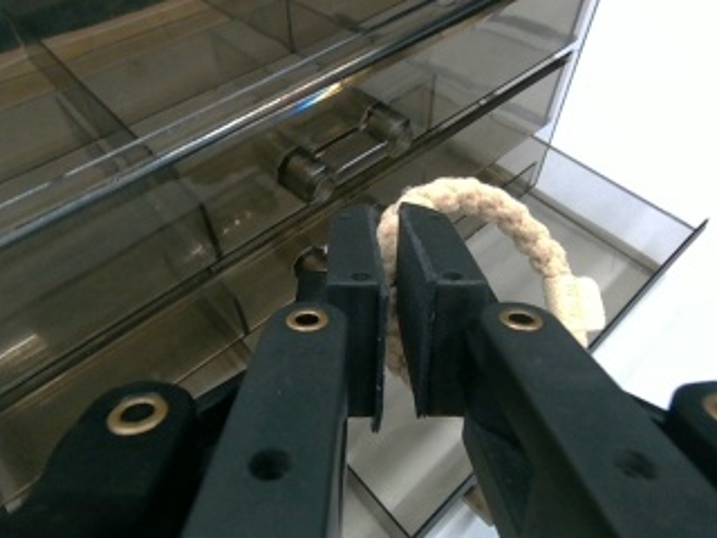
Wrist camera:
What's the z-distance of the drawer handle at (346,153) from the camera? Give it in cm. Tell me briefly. Approximately 11.6 cm.
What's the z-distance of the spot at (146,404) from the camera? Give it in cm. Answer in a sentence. I'd estimate 6.2 cm.
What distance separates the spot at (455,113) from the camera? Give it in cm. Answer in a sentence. I'd estimate 15.0 cm.
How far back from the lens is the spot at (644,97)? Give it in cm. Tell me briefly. 27.9 cm or so.
